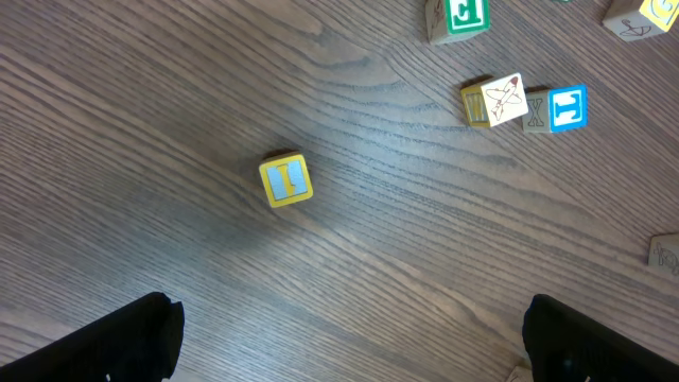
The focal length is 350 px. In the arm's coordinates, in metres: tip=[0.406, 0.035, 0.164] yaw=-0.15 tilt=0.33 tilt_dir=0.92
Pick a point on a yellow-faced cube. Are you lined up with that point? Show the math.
Yellow-faced cube: at (283, 173)
Where the gripper would land: (303, 199)
Offset right in the picture ≈ -0.014 m
Offset up in the picture ≈ 0.023 m
Picture right, in the arm's axes = (cos(yaw), sin(yaw)) = (cos(-0.15), sin(-0.15)) = (0.989, -0.149)
Picture up, in the arm's axes = (-sin(yaw), cos(yaw)) = (0.149, 0.989)
Move = offset right · picture right + offset up · picture up = -0.014 · (0.989, -0.149) + 0.023 · (0.149, 0.989) = (-0.010, 0.025) m
Goal = tip + move = (0.406, 0.035) + (-0.010, 0.025) = (0.396, 0.060) m
Length of the move = √((-0.010)² + 0.025²) = 0.027 m
Lined up (within 0.02 m)? 0.027 ≥ 0.02, so no
